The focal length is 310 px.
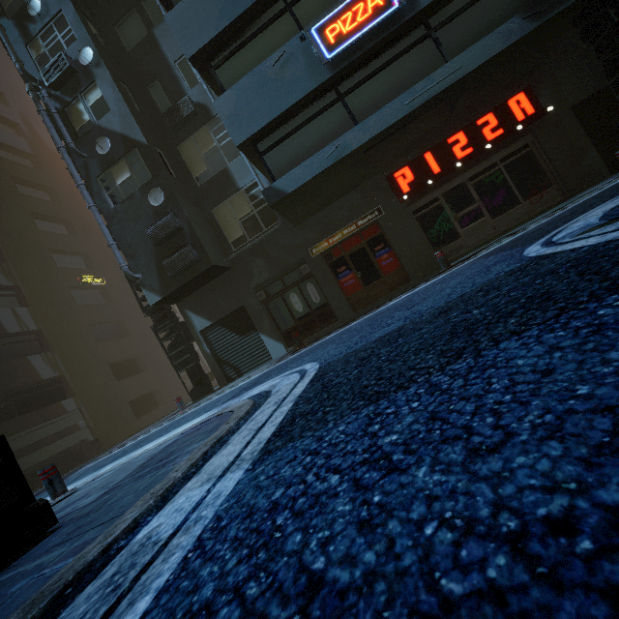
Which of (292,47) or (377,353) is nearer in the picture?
(377,353)

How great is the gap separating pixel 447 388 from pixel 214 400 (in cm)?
810

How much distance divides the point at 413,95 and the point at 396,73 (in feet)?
3.19

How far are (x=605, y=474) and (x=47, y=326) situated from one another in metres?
24.5

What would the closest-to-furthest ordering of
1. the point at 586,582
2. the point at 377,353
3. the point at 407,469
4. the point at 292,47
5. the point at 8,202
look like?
the point at 586,582 → the point at 407,469 → the point at 377,353 → the point at 292,47 → the point at 8,202

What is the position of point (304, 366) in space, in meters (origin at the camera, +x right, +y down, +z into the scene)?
(-0.09, 0.92, 5.04)

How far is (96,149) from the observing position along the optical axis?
11484 mm

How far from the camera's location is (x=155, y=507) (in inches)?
80.3

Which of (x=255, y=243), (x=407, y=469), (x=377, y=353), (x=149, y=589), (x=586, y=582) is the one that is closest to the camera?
(x=586, y=582)

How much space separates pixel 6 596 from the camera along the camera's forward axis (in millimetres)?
1846

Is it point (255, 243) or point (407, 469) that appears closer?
point (407, 469)

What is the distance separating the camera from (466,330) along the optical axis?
205 centimetres

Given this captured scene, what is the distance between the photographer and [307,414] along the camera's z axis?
2.16 m

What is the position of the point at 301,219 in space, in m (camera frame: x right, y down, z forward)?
(-0.30, -3.28, 11.23)

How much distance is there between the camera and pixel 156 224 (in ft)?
35.6

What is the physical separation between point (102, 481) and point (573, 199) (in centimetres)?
1231

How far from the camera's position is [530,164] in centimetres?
1036

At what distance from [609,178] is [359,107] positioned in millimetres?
7407

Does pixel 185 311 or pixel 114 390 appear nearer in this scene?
pixel 185 311

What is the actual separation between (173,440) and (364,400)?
13.6 ft

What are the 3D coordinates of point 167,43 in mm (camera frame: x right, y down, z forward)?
(-5651, -10627, 12344)

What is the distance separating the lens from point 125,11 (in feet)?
41.4

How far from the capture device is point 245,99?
8766mm
